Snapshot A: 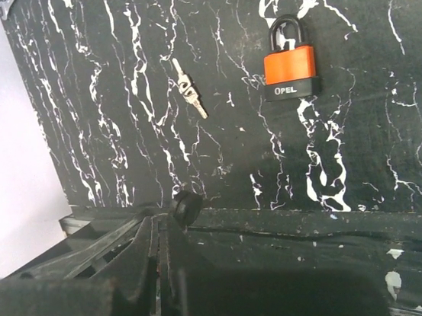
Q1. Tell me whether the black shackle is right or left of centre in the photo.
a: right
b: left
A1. a: right

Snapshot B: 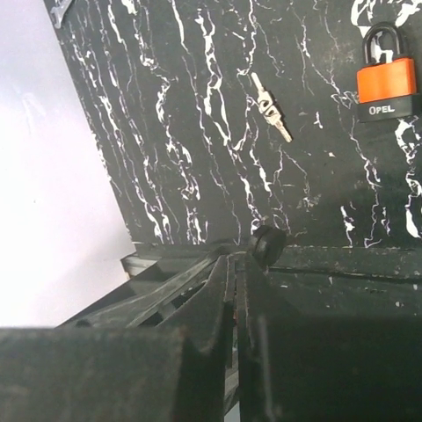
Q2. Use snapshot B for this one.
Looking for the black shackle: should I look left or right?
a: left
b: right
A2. b: right

